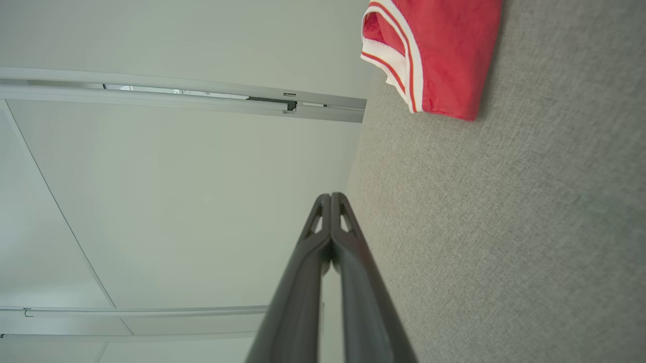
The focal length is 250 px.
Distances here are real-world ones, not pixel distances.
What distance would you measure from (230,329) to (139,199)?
32.69 inches

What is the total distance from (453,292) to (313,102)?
25.06 inches

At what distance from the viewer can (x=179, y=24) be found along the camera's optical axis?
0.588 meters

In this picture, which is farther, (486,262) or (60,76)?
(60,76)

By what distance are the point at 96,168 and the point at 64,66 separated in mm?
292

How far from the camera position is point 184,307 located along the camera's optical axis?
1119 mm

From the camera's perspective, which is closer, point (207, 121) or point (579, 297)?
point (579, 297)

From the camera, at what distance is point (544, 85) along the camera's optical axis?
0.127 metres

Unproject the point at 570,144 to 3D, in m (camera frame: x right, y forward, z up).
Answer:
(0.119, 0.114, 0.017)

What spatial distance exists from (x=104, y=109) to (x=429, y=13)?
2.728ft

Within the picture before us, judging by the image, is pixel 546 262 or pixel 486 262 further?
pixel 486 262

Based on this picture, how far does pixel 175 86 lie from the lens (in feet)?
2.152

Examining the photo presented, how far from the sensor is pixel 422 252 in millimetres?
220

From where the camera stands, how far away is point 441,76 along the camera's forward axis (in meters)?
0.169

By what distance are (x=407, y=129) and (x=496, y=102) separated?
0.104 m

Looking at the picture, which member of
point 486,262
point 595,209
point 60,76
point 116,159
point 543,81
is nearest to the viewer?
point 595,209

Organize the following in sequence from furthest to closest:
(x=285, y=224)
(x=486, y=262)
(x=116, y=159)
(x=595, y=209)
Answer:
(x=285, y=224) → (x=116, y=159) → (x=486, y=262) → (x=595, y=209)

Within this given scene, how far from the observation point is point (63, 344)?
1153 millimetres

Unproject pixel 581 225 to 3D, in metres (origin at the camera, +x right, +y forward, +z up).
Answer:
(0.119, 0.109, -0.020)

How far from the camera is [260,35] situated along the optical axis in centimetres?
62.3

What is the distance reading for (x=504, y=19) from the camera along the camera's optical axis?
15.1cm

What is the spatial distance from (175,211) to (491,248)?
0.932m

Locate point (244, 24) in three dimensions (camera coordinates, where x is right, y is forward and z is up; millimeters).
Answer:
(-189, 606, 384)
